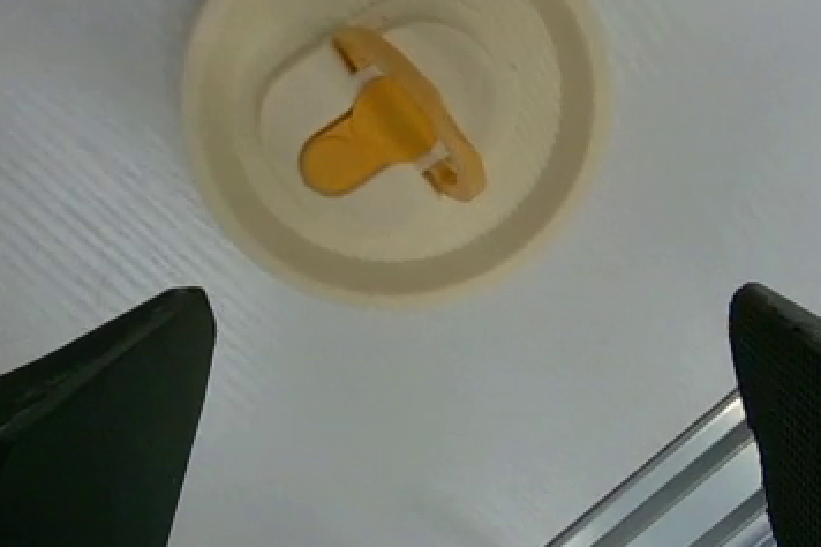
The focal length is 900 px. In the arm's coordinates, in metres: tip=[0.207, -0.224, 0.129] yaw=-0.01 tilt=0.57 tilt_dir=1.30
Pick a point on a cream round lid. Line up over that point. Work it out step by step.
Cream round lid: at (395, 86)
Spot straight below the gripper: (407, 149)
Gap right in the picture: about -0.003 m
Gap up in the picture: about 0.017 m
Picture right, in the arm's axes = (cos(yaw), sin(yaw)) = (cos(-0.01), sin(-0.01)) = (1.000, -0.010)
Picture up, in the arm's axes = (-sin(yaw), cos(yaw)) = (0.010, 1.000)
Move = gap right * picture right + gap up * picture up = -0.003 * (1.000, -0.010) + 0.017 * (0.010, 1.000) = (-0.003, 0.017) m
Goal = tip + move = (0.207, -0.224) + (-0.003, 0.017) = (0.204, -0.207) m
Distance to move = sqrt((-0.003)^2 + 0.017^2) = 0.017 m
Lined up to begin with (within 0.02 m)? 0.017 < 0.02, so yes
